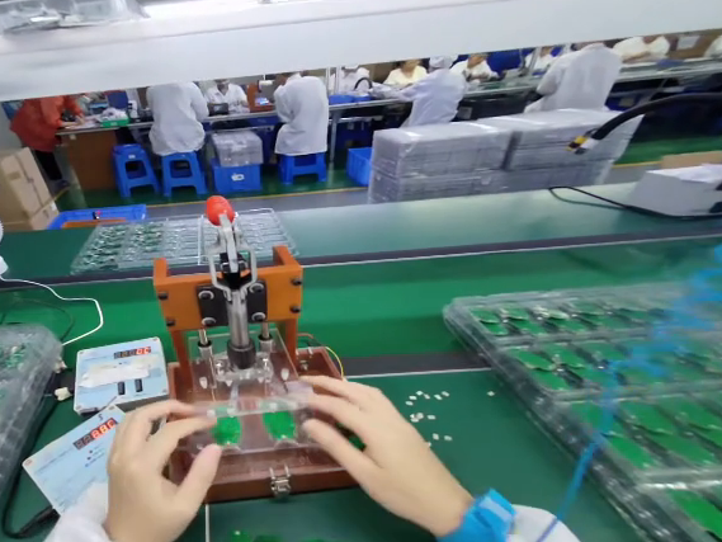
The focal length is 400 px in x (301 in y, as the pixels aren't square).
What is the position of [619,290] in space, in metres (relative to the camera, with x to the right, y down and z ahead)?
(0.362, 0.040, 0.791)

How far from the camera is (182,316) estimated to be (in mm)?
316

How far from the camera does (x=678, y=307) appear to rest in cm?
76.7

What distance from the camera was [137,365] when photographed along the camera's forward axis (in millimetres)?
461

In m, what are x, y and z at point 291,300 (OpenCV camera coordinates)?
(-0.057, 0.034, 0.349)

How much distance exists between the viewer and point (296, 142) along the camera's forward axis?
3.474 meters

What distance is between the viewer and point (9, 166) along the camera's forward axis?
1516mm

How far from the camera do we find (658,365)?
622 millimetres

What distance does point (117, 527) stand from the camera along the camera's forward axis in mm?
252

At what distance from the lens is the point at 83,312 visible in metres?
0.603

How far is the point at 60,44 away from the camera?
0.230 metres

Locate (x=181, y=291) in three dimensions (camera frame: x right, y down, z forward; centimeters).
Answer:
(-14.0, 2.3, 30.1)
